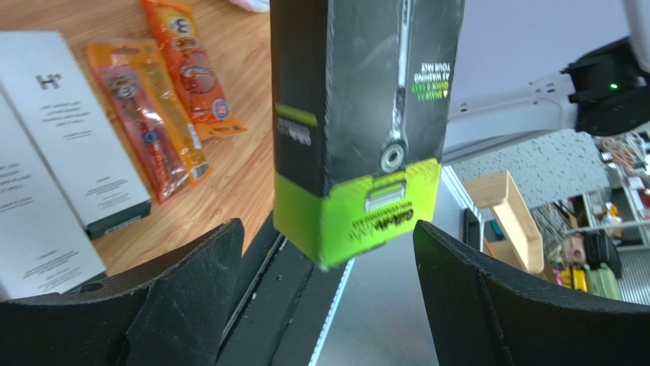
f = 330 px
### What's the straight-line gap from fingertip to the box located at x=364, y=52, in millimetres? Answer in JSON.
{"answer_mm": 84}

